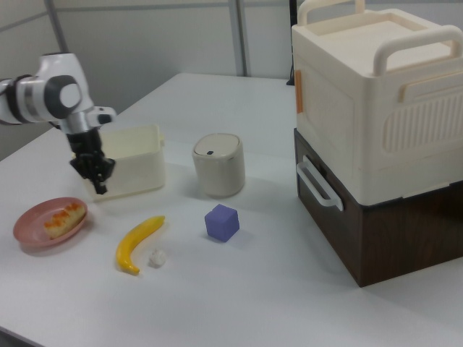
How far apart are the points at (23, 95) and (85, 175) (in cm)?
28.3
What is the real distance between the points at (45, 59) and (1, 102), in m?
0.130
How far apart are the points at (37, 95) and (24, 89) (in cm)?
3.4
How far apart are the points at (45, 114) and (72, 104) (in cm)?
6.1
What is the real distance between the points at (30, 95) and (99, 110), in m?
0.177
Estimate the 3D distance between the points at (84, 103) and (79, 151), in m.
0.118
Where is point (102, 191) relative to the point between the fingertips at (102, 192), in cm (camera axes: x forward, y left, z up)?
-1.6, -0.5, 0.3
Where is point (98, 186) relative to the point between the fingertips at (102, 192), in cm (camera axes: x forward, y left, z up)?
-0.8, 0.9, 1.5
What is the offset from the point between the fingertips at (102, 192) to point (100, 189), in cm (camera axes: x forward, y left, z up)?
-2.0, 0.0, 1.0
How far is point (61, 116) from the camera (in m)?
0.924
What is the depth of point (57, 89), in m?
0.901
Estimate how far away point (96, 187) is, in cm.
112.7
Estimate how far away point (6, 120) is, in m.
0.932
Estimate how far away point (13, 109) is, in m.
0.910
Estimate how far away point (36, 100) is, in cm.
89.1
